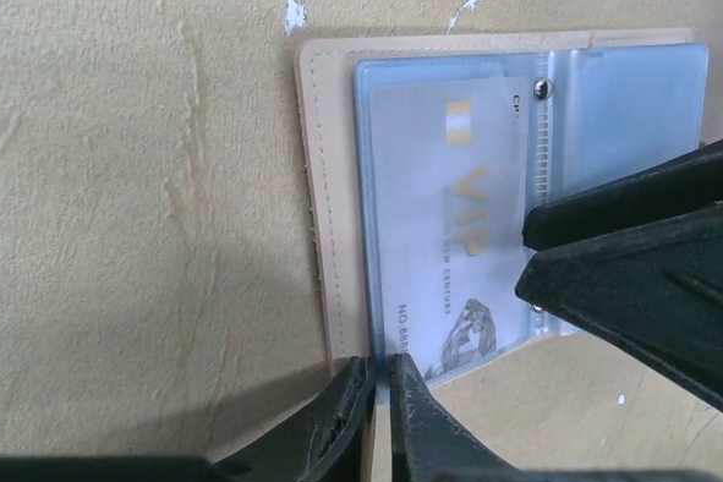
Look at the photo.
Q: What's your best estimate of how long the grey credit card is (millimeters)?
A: 88
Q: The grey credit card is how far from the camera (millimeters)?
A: 141
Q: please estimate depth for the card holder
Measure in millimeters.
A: 150
